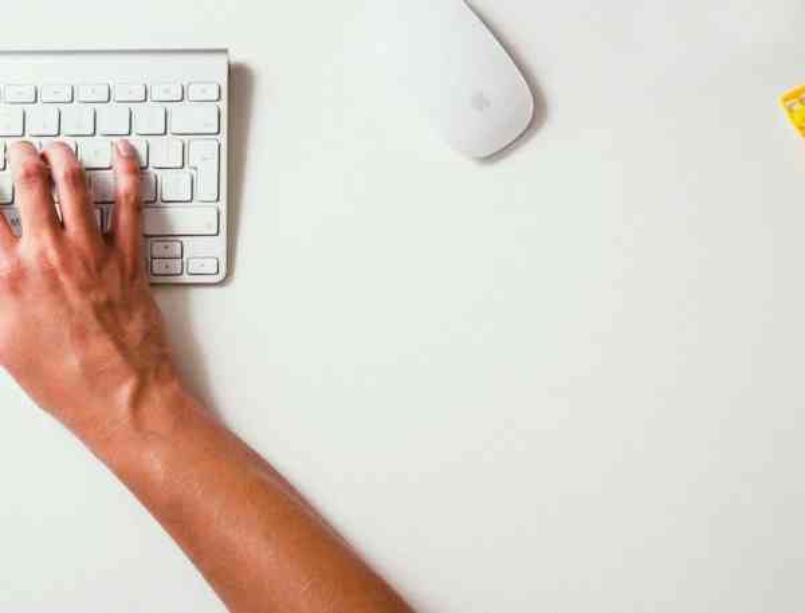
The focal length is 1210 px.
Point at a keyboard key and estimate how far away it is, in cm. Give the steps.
Location: (180, 221)
Edges: (142, 221), (218, 221)
Apparent size = 218 - 142 = 76 px
Actual size: about 4.1 cm
Distance from the camera = focal length * actual size / apparent size = 1210 * 4.1 / 76 = 65.3 cm
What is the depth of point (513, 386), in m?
0.67
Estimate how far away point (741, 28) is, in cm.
69.1
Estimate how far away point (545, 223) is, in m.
0.68
